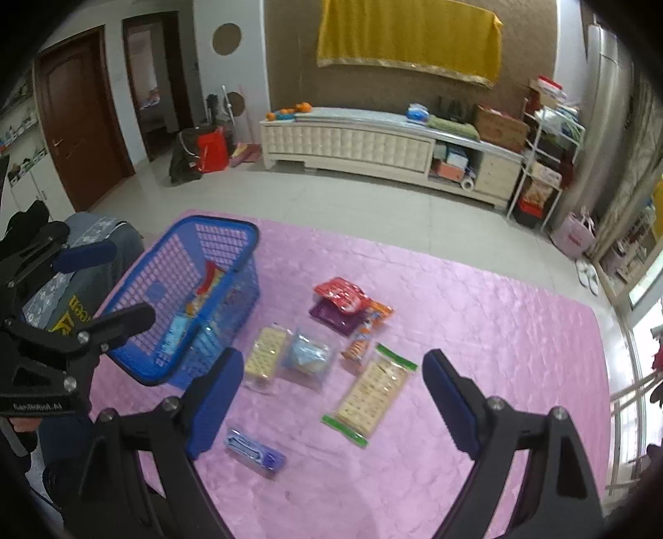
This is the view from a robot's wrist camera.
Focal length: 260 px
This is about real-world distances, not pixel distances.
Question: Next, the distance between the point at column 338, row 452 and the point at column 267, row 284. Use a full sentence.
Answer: The segment joining the point at column 338, row 452 and the point at column 267, row 284 has a length of 0.277 meters.

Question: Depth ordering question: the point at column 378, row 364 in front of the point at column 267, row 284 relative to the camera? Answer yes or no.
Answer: Yes

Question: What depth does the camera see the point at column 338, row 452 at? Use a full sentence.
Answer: The camera's distance to the point at column 338, row 452 comes out to 0.245 meters.

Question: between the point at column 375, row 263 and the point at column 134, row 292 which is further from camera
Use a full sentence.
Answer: Comparing the point at column 375, row 263 with the point at column 134, row 292, the object at greater depth is the point at column 375, row 263.

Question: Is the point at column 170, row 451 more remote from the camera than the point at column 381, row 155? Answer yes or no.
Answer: No

